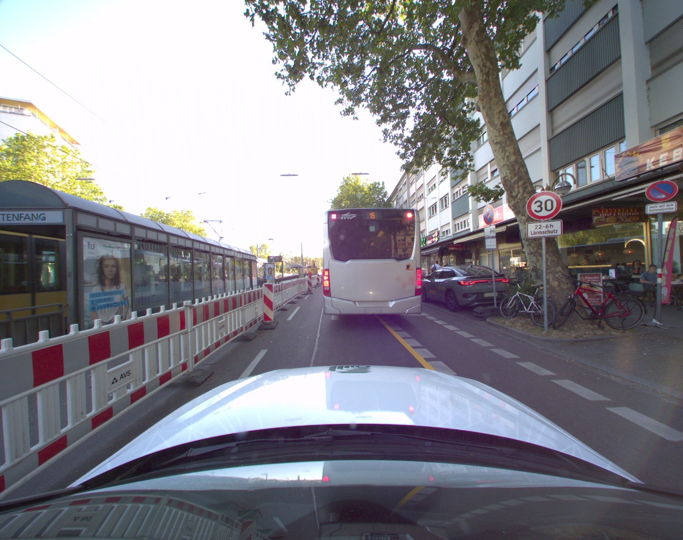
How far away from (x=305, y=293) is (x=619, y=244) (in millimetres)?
19249

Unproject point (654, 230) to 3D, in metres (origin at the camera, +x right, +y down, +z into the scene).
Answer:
(10.22, -1.23, 8.46)

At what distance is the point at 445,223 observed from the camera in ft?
82.2

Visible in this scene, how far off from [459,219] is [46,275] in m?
23.3

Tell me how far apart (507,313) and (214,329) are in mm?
7552

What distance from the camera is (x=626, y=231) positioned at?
13.0 m

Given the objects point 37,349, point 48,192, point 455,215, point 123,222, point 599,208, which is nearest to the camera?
point 37,349

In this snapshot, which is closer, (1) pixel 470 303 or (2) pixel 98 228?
(2) pixel 98 228

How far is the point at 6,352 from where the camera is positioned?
3.57 metres

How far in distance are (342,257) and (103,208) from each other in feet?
17.3

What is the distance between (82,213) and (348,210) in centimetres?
523

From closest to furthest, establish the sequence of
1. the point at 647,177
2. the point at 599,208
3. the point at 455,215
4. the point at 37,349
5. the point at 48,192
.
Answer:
the point at 37,349 → the point at 48,192 → the point at 647,177 → the point at 599,208 → the point at 455,215

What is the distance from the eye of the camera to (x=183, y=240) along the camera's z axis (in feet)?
26.8

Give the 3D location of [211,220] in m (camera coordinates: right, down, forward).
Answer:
(-9.75, -3.43, 18.48)

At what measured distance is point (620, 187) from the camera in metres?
7.51

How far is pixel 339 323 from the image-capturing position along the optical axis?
633 cm

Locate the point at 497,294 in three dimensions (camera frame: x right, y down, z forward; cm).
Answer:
(489, 84, 824)

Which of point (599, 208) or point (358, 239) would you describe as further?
point (599, 208)

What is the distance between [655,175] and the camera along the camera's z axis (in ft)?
20.9

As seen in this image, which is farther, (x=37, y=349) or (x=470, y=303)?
(x=470, y=303)

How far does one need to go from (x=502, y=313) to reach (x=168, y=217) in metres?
68.3

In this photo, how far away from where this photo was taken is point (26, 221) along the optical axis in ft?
14.8

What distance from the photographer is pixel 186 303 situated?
358 centimetres
